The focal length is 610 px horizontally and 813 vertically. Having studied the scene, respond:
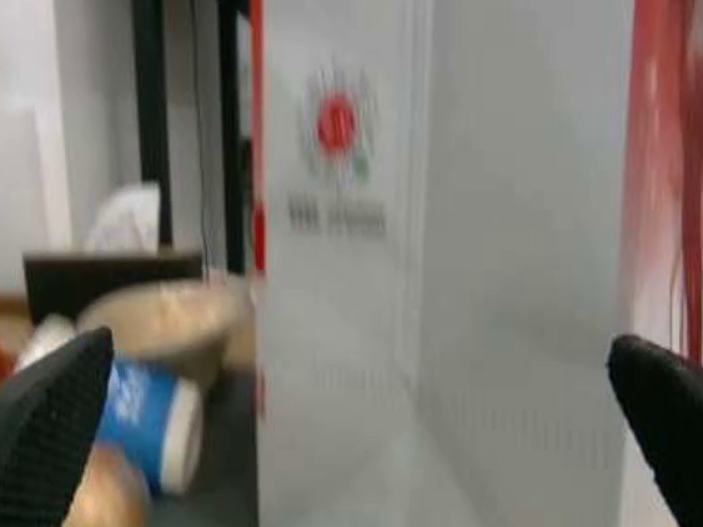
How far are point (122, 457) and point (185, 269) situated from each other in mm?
403

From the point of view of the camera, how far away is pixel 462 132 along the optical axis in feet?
0.808

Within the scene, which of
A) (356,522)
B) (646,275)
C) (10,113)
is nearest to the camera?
(646,275)

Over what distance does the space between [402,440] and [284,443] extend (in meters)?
0.074

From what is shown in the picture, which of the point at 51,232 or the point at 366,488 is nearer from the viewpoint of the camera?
the point at 366,488

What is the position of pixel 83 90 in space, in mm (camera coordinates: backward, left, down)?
(-905, 410, -196)

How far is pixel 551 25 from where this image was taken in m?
0.220

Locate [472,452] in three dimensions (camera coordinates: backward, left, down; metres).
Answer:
(-0.258, -0.050, 0.060)

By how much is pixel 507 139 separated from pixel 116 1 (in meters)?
0.929

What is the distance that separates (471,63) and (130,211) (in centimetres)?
67.0

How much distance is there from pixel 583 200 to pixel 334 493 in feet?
0.533

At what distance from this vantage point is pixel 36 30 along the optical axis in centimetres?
83.9

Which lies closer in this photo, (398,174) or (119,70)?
(398,174)

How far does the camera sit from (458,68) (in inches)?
9.61

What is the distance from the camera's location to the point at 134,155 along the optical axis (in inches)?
41.61

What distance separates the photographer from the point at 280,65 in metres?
0.300

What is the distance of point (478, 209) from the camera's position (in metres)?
0.244

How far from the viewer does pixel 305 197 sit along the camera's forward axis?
0.298 metres

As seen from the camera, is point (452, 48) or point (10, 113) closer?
point (452, 48)

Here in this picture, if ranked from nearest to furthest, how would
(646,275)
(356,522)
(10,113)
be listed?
(646,275) < (356,522) < (10,113)

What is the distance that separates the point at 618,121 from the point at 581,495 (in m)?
0.103

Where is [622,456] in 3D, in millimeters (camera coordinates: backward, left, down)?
(-220, -96, 52)

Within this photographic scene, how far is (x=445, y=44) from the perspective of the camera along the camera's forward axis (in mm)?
247
